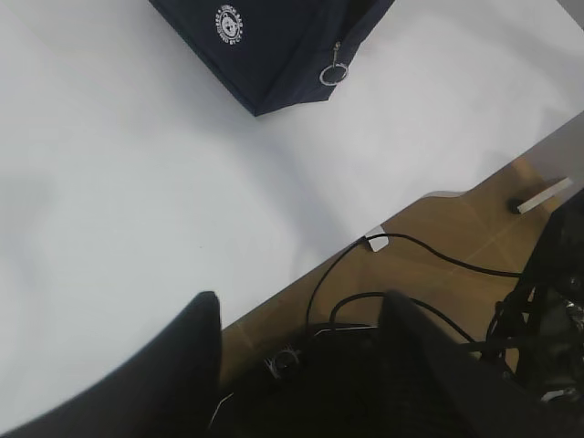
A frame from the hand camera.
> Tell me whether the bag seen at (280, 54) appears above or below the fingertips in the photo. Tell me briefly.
The bag seen at (280, 54) appears above the fingertips in the photo.
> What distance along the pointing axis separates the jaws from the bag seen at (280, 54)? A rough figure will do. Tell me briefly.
32 centimetres or so.
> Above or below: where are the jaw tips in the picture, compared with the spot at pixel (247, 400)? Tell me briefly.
In the picture, the jaw tips are above the spot at pixel (247, 400).
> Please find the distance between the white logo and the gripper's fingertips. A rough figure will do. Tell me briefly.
36 centimetres from the fingertips.
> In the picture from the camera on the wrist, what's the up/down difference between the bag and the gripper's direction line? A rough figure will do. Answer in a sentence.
Moving 5 centimetres up aligns it.
